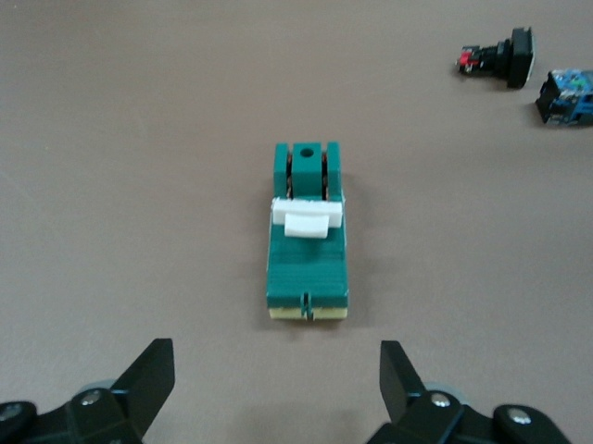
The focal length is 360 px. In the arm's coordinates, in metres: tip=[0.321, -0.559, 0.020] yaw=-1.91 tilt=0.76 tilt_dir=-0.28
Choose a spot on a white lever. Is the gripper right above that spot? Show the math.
White lever: pixel (306, 219)
Going straight down, the gripper lands at: (283, 379)
Gap right in the image ≈ 0.016 m
Gap up in the image ≈ 0.067 m
Image right, in the arm's axes = (cos(yaw), sin(yaw)) = (cos(-1.91), sin(-1.91)) = (-0.333, -0.943)
Image up, in the arm's axes = (-sin(yaw), cos(yaw)) = (0.943, -0.333)
Move = gap right × image right + gap up × image up = 0.016 × (-0.333, -0.943) + 0.067 × (0.943, -0.333) = (0.058, -0.037) m
Goal = tip + move = (0.321, -0.559) + (0.058, -0.037) = (0.379, -0.596) m
Distance to move = √(0.058² + (-0.037)²) = 0.069 m
Lined up (within 0.02 m)? 0.069 ≥ 0.02, so no
